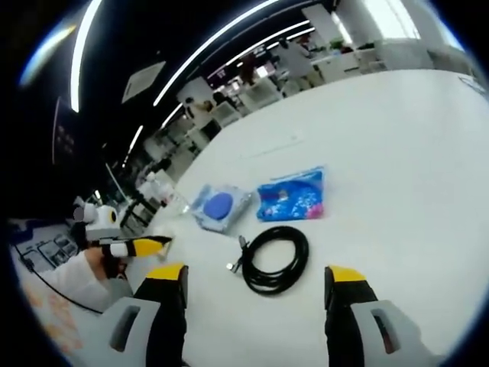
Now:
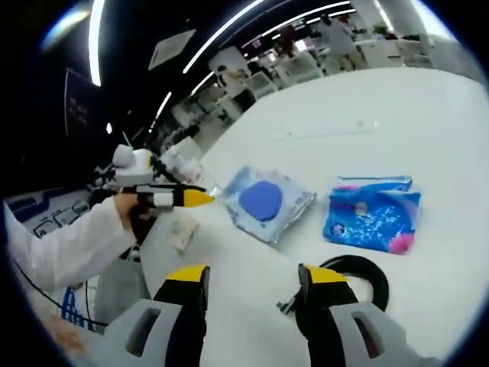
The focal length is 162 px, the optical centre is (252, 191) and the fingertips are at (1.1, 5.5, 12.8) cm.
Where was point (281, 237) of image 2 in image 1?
[230, 225]
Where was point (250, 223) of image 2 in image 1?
[211, 223]
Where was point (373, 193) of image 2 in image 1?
[289, 182]
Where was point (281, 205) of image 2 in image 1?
[232, 206]
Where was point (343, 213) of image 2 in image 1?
[271, 200]
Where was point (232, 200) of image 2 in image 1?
[199, 211]
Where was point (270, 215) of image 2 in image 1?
[224, 213]
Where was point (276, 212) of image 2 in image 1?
[228, 211]
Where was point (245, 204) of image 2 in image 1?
[207, 211]
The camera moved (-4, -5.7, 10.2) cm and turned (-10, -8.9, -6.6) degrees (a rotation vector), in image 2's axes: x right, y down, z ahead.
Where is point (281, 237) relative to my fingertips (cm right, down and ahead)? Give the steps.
In image 1: (230, 225)
Lens distortion: small
Without the rotation = (230, 225) rotated by (10, 8.9, 6.6) degrees = (253, 195)
Shift in y = 195 - 237 = -42 px
Pixels from centre = 195 - 191 = 4 px
Depth = (focal length · move down - pixels from centre · move ahead) / shift = (162 · (-5.7) - 4 · 10.2) / (-42) = (-923.4 - 40.8) / (-42) = -964.2 / (-42) = 23.0 cm
Right of the camera ≈ 4.2 cm
Down from the camera ≈ 6.8 cm
Offset = (right, down, depth) - fingertips = (4.2, 6.8, 23.0) - (1.1, 5.5, 12.8) = (3.1, 1.3, 10.2) cm
If I closed now, would that point be between the fingertips? no
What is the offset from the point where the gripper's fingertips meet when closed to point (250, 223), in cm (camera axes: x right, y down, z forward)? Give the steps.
In image 1: (211, 223)
Lens distortion: small
Without the rotation = (211, 223) rotated by (10, 8.9, 6.6) degrees = (236, 191)
Shift in y = 191 - 223 = -32 px
Pixels from centre = 191 - 191 = 0 px
Depth = (focal length · move down - pixels from centre · move ahead) / shift = (162 · (-5.7) - 0 · 10.2) / (-32) = (-923.4 - 0) / (-32) = -923.4 / (-32) = 28.9 cm
Right of the camera ≈ -0.4 cm
Down from the camera ≈ 5.9 cm
Offset = (right, down, depth) - fingertips = (-0.4, 5.9, 28.9) - (1.1, 5.5, 12.8) = (-1.5, 0.4, 16.1) cm
If I closed now, would that point be between the fingertips? no
